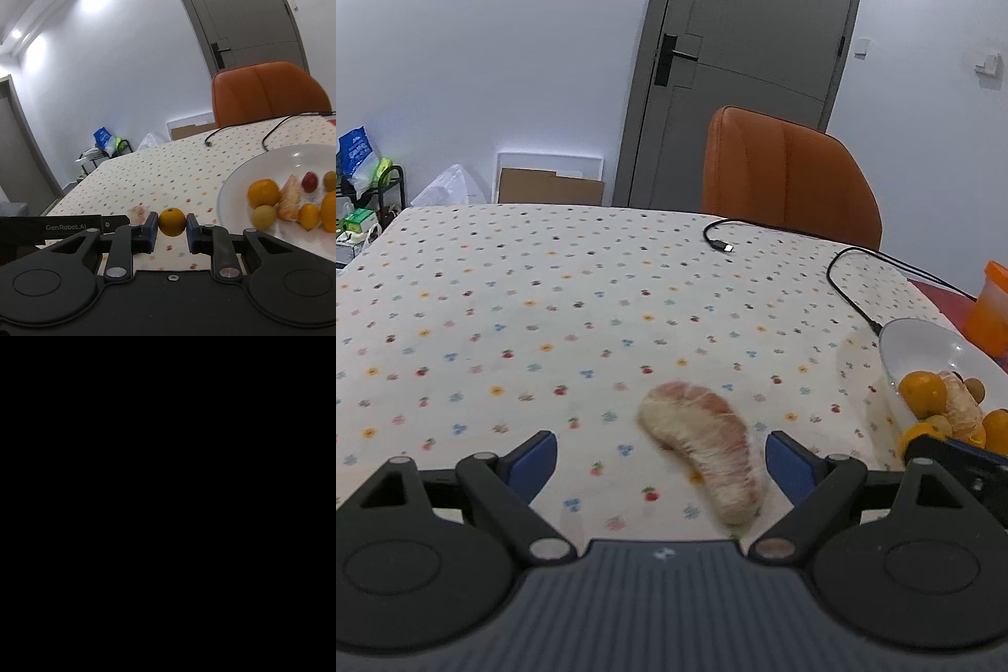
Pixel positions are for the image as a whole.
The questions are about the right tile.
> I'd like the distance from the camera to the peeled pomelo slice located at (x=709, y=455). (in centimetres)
18.1 centimetres.
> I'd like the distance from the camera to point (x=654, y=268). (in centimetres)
34.9 centimetres.
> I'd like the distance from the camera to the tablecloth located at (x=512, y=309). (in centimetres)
26.2 centimetres.
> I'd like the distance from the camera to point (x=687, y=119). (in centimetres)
141.3 centimetres.
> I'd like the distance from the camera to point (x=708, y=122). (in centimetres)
143.0 centimetres.
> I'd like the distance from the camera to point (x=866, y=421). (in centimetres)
24.0 centimetres.
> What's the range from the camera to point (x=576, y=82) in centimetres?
126.2 centimetres.
